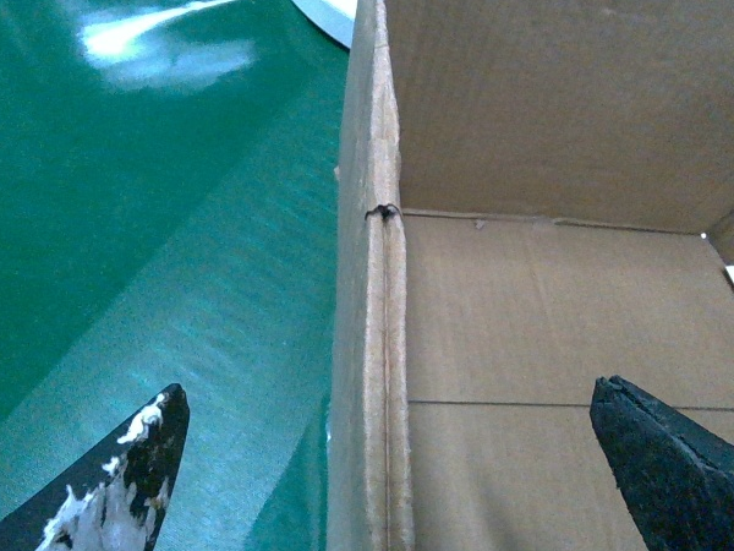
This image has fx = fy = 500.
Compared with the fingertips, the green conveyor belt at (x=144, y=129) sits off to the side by 17.9cm left.
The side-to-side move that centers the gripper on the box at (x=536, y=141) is 11.0cm right.
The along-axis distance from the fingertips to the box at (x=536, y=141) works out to 24.3cm.
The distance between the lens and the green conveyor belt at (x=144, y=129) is 40.6cm.
